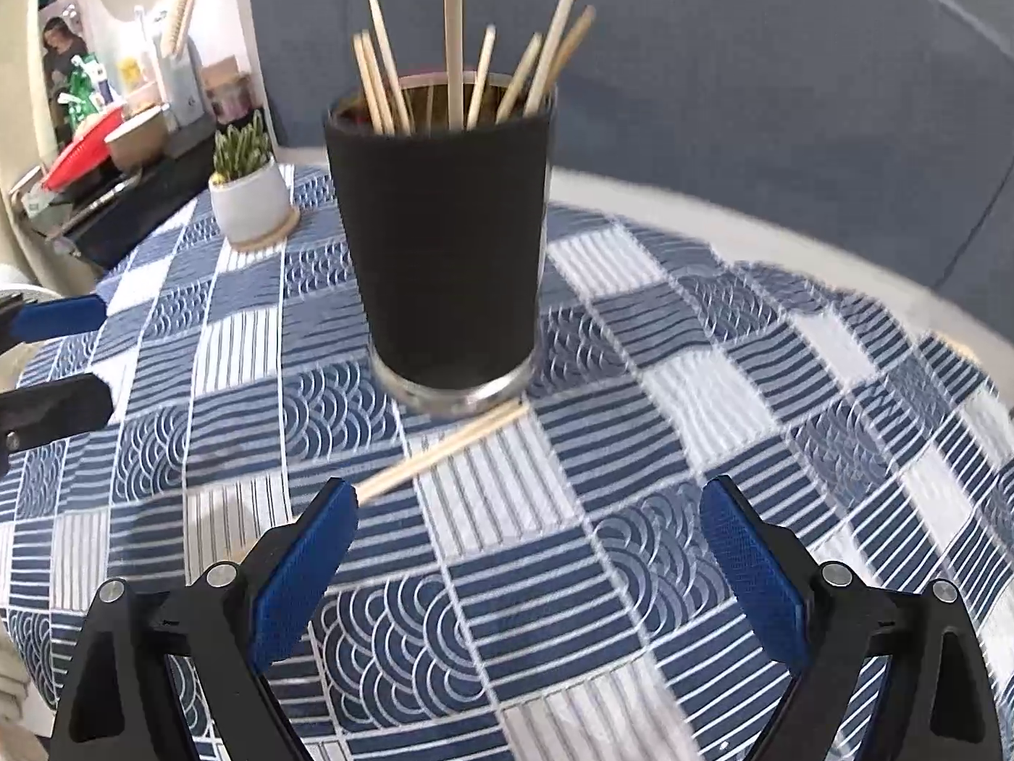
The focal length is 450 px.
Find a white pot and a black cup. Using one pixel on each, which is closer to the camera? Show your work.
White pot: pixel (249, 196), depth ≈ 33.0 cm
Black cup: pixel (445, 254), depth ≈ 18.6 cm
Comparison: 18.6 < 33.0
Closer: black cup
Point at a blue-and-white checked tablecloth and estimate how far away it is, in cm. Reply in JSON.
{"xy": [778, 457], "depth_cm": 24.0}
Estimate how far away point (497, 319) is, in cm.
22.8
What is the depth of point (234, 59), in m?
0.44
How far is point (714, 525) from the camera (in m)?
0.10
